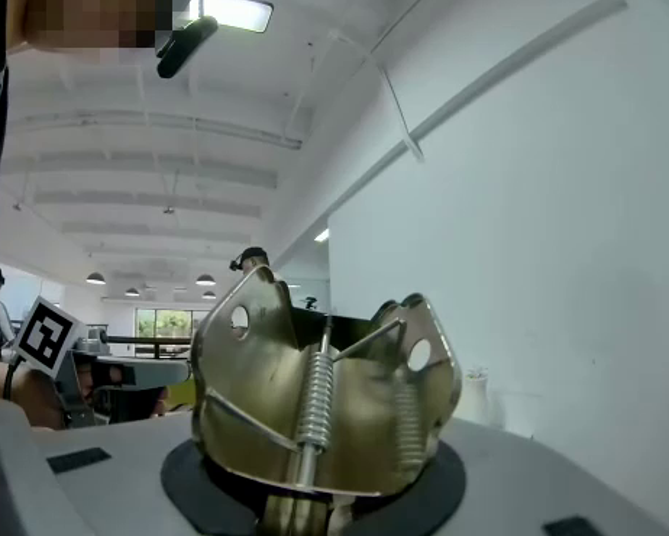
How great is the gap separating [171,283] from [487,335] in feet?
21.589

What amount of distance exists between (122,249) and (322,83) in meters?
5.847

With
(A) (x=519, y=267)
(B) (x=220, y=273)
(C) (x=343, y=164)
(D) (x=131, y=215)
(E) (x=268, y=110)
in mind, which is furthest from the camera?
(B) (x=220, y=273)

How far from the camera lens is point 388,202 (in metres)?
1.304

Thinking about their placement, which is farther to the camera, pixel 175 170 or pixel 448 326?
pixel 175 170

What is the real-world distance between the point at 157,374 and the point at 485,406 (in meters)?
0.927

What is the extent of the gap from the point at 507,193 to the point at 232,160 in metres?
3.570

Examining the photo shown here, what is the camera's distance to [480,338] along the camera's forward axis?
2.476ft

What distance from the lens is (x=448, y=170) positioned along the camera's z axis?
3.126ft

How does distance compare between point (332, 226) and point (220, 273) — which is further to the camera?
point (220, 273)

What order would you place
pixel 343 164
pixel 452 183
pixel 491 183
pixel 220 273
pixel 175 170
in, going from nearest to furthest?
1. pixel 491 183
2. pixel 452 183
3. pixel 343 164
4. pixel 175 170
5. pixel 220 273

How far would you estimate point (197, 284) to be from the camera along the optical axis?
17.438 ft

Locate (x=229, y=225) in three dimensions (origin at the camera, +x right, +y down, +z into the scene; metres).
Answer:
(-2.504, -1.061, 4.860)

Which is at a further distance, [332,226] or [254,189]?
[254,189]

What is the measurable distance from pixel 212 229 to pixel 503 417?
229.40 inches

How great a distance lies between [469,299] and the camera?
0.822 meters

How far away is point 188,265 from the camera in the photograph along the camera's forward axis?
507.4 cm

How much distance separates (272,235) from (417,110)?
9.763 ft

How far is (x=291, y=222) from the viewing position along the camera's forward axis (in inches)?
109.12

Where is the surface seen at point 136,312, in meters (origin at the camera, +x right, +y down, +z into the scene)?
(-5.372, 1.126, 4.512)

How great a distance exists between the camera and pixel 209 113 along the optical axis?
1907 mm

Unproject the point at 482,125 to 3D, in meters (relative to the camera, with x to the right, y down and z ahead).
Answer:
(0.662, -0.637, 0.788)

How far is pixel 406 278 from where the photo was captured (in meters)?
1.139
